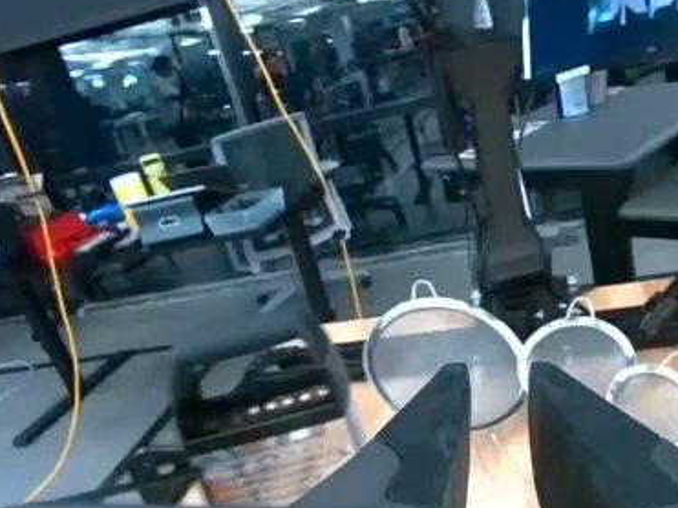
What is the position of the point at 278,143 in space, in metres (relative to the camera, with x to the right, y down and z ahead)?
(-0.258, -0.496, 2.782)

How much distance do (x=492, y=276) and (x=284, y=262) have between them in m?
3.191

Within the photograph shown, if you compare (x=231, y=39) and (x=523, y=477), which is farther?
(x=231, y=39)

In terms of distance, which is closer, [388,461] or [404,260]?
[388,461]

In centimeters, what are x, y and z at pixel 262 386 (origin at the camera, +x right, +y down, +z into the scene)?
(-5.0, 8.9, 40.8)

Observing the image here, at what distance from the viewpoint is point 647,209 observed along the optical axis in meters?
0.875

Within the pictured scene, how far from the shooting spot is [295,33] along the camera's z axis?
3681 millimetres

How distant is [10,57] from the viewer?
4171 millimetres

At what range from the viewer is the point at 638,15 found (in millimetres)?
942

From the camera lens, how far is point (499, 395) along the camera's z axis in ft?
1.976

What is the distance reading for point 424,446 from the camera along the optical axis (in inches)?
2.76

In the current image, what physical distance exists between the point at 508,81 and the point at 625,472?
1.711 ft

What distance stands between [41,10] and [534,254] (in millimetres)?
4041

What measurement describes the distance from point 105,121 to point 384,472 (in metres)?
4.453

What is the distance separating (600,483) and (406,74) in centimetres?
375.1

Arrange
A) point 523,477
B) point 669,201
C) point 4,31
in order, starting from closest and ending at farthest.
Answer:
point 523,477
point 669,201
point 4,31

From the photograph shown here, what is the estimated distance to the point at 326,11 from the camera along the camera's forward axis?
360.9 cm

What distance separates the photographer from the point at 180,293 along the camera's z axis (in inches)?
176.99

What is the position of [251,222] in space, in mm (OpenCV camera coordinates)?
(-299, -111, 2190)

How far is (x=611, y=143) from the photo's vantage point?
99.2 cm

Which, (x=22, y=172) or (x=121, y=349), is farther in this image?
(x=121, y=349)

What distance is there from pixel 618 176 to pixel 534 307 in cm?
38.0

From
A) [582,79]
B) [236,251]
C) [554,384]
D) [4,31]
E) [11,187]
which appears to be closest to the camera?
[554,384]
